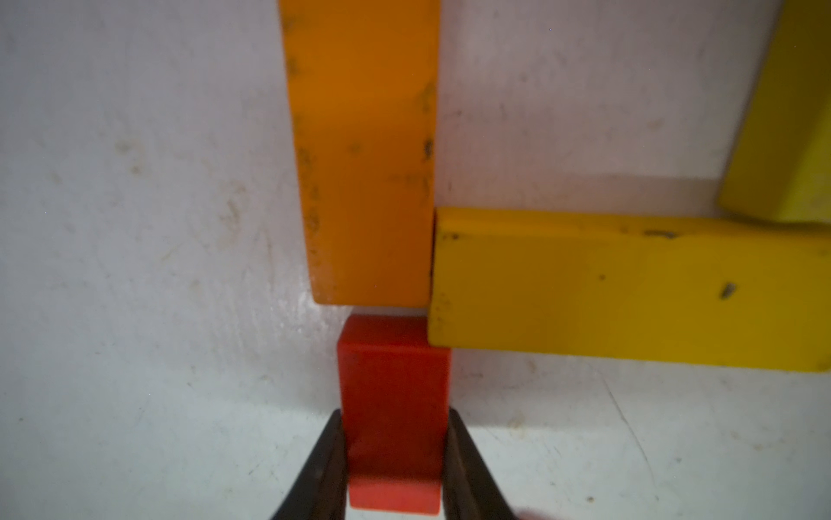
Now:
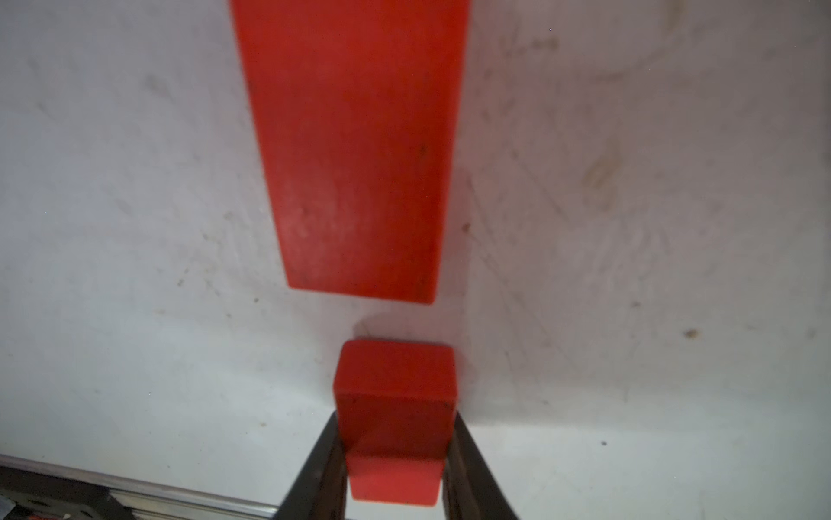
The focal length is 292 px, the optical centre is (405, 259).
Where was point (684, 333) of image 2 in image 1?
[587, 500]
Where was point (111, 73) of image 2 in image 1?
[240, 376]
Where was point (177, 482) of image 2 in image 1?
out of view
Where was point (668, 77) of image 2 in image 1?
[539, 388]
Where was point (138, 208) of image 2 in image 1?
[233, 435]
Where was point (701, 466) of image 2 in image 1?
out of view
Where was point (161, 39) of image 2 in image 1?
[275, 364]
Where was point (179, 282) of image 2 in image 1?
[249, 475]
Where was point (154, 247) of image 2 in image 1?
[237, 455]
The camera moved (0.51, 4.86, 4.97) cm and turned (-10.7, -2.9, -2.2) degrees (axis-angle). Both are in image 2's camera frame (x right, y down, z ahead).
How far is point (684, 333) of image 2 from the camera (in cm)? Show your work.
In image 1: (587, 500)
Lens distortion: small, but non-square pixels can throw off triangulation
Depth ≈ 6.8 cm
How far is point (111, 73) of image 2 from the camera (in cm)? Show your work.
In image 1: (240, 376)
Lens distortion: small, but non-square pixels can throw off triangulation
Depth ≈ 5.5 cm
